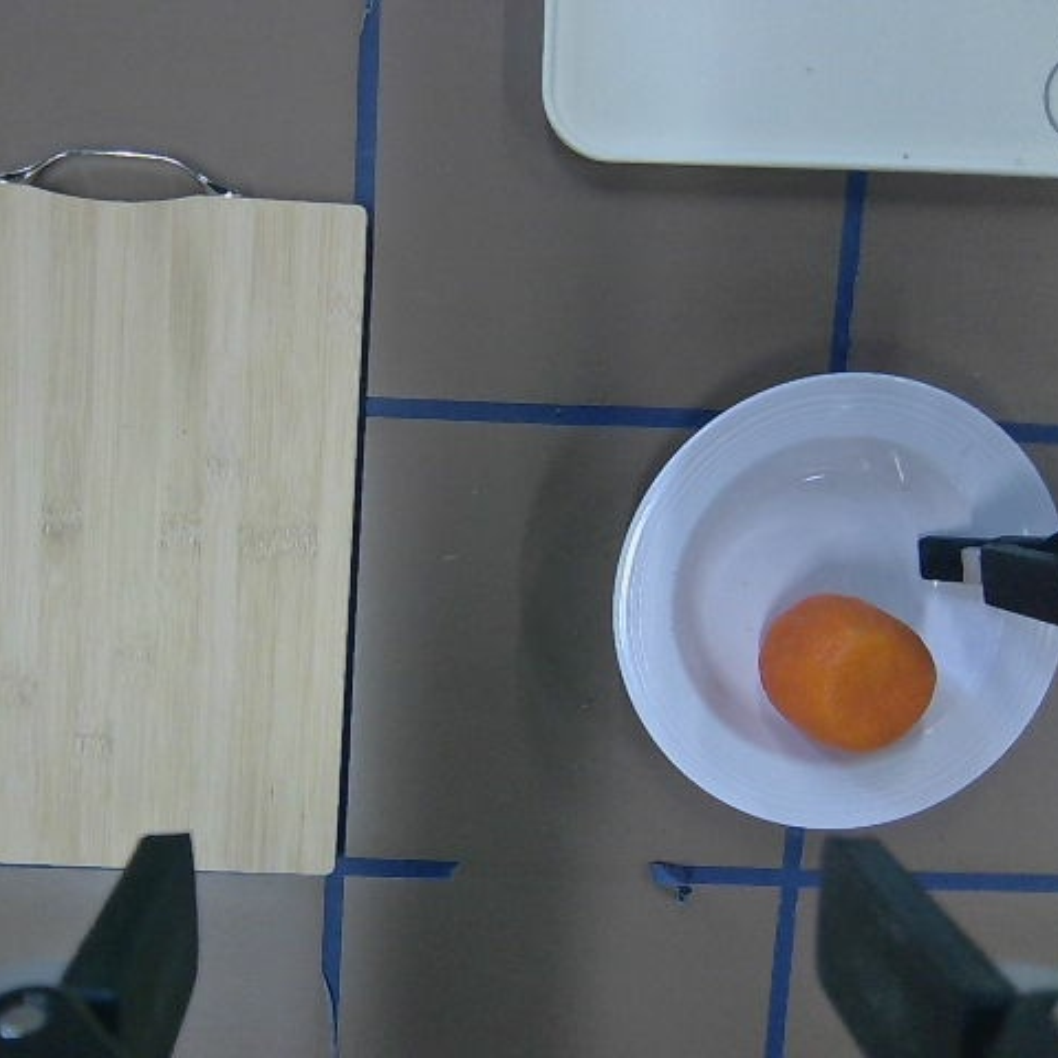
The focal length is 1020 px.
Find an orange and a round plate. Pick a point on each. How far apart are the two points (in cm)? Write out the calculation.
Orange: at (847, 671), depth ≈ 45.5 cm
Round plate: at (807, 490), depth ≈ 50.3 cm
Difference across the image ≈ 8.3 cm
Depth difference = 50.3 − 45.5 = 4.8 cm
Total distance = √(difference across the image² + depth difference²) = √(8.3² + 4.8²) = 9.6 cm
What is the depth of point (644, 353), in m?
0.507
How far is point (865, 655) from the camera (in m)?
0.454
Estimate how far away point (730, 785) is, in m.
0.501
